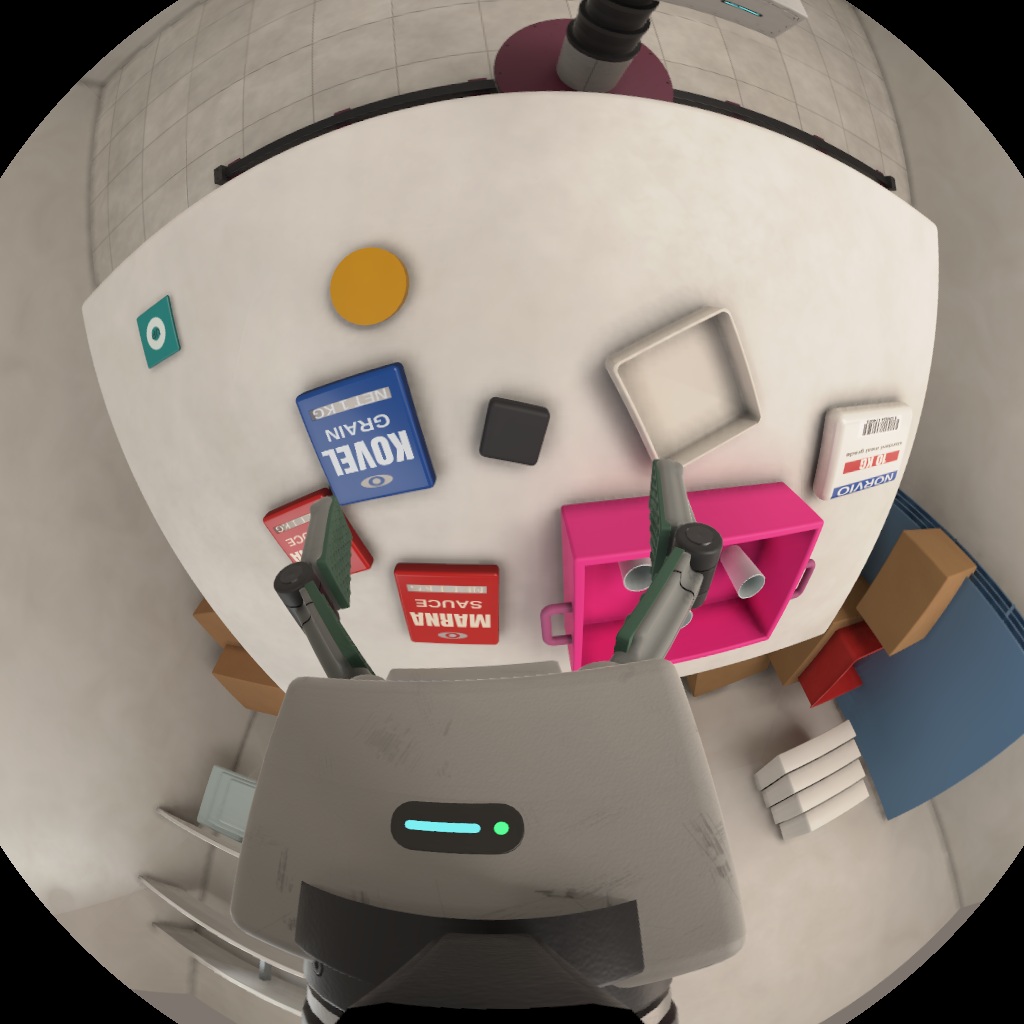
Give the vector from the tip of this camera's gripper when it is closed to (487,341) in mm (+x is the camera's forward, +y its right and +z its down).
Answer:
(265, -22, -206)

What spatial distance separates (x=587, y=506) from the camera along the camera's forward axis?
54.4 centimetres

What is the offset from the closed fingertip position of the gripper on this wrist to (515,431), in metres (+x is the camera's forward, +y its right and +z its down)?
(0.302, 0.013, -0.097)

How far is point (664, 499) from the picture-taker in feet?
0.399

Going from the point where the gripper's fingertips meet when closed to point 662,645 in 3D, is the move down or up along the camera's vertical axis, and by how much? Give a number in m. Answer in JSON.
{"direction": "down", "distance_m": 0.039}

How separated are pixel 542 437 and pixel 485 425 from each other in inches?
2.94

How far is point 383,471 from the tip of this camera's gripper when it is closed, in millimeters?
372

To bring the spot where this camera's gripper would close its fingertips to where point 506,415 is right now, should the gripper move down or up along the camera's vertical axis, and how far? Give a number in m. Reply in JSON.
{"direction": "up", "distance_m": 0.115}

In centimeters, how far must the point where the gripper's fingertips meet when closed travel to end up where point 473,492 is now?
38.8

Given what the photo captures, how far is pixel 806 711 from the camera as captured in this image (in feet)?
4.567

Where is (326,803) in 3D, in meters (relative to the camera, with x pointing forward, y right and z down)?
(0.039, -0.029, 0.045)

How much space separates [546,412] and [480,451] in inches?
3.93

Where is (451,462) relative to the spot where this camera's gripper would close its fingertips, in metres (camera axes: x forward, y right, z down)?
(0.357, -0.077, -0.065)

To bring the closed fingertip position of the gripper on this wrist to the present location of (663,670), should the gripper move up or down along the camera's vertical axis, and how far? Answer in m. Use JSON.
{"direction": "down", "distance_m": 0.033}

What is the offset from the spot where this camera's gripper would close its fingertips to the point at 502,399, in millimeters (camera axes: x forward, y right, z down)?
(294, -4, -137)

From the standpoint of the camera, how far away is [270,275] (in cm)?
34.6

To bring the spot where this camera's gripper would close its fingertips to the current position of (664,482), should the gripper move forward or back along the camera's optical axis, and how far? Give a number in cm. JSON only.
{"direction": "back", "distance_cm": 2.8}

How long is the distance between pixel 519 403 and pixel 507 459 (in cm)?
7.6

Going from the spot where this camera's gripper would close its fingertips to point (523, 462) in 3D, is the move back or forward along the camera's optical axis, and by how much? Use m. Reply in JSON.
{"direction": "forward", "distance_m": 0.327}

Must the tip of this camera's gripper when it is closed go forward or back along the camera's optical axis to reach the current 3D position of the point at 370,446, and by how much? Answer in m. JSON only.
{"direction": "forward", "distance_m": 0.306}
